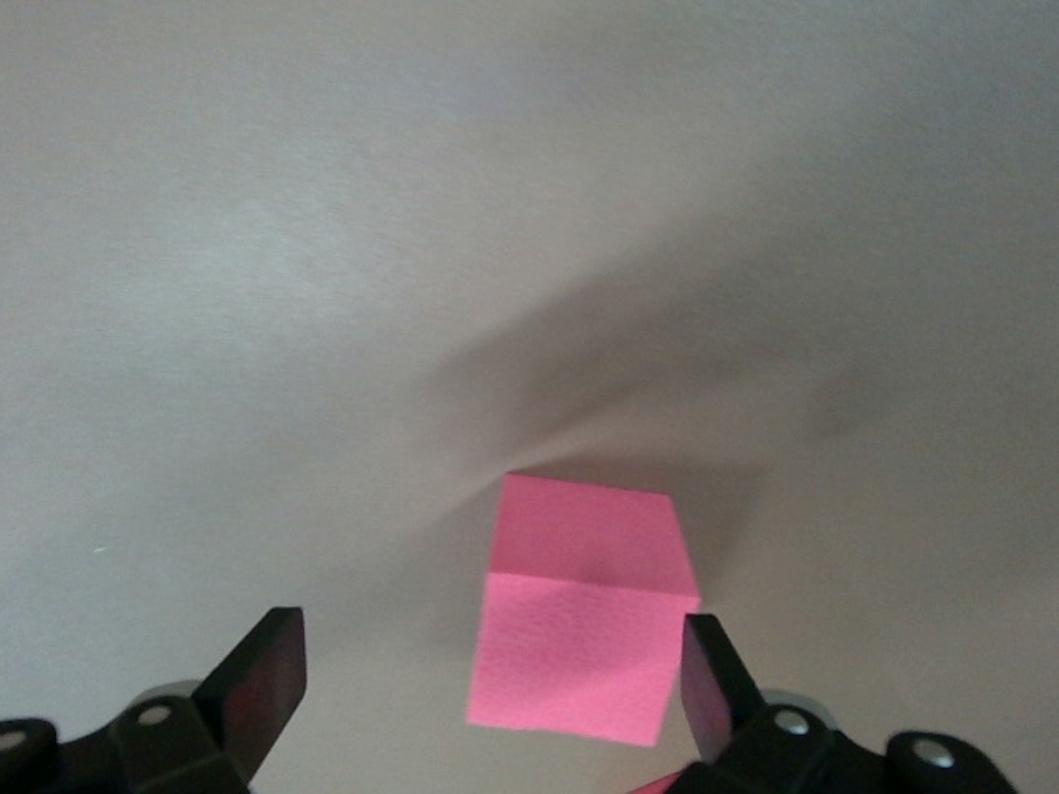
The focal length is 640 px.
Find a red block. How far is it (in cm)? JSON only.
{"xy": [579, 631], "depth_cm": 18.7}
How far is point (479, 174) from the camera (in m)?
0.196
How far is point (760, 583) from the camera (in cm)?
25.0
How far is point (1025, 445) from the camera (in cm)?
22.4
